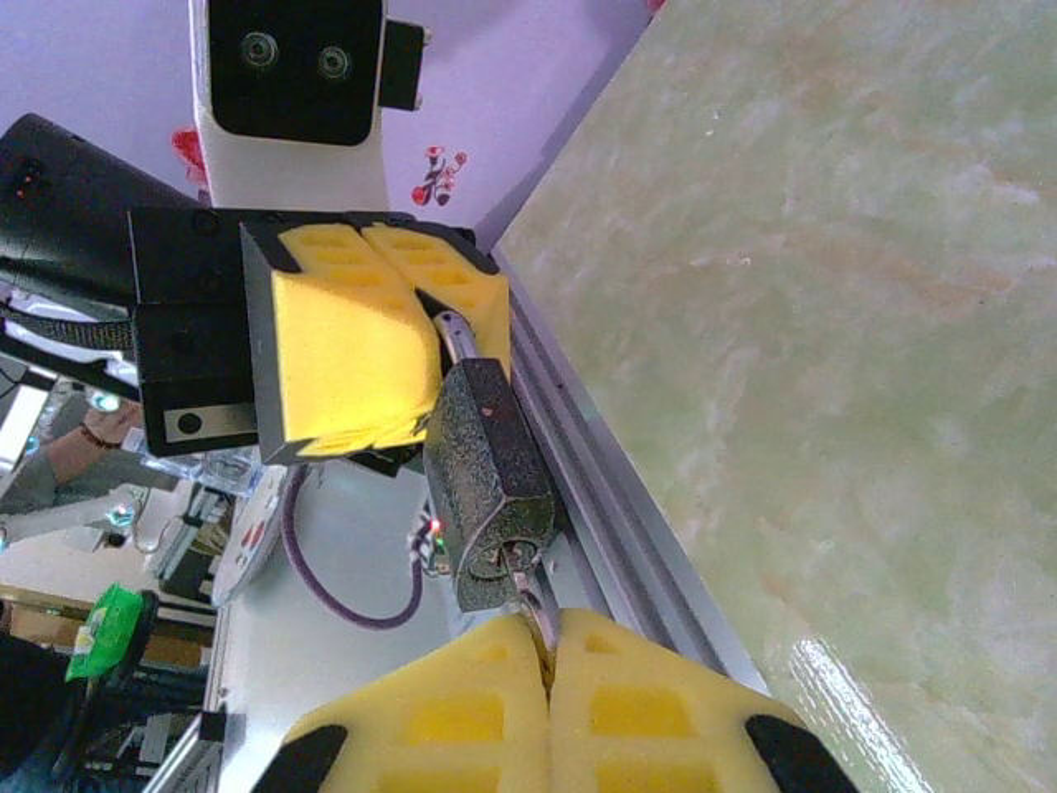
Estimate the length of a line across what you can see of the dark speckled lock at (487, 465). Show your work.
Physical span ~ 3.9 cm
Edge pixels: (461, 359), (523, 606)
Span in pixels = sqrt((523 - 461)**2 + (606 - 359)**2) = 255 px
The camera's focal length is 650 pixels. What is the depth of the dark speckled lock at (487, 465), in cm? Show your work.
Distance from the camera = focal length * physical span / span in pixels = 650 * 3.9 / 255 = 9.9 cm
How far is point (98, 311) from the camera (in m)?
0.225
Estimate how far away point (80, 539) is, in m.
2.836
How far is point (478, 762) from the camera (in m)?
0.062
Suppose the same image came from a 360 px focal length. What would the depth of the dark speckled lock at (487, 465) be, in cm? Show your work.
Distance from the camera = focal length * physical span / span in pixels = 360 * 3.9 / 255 = 5.5 cm
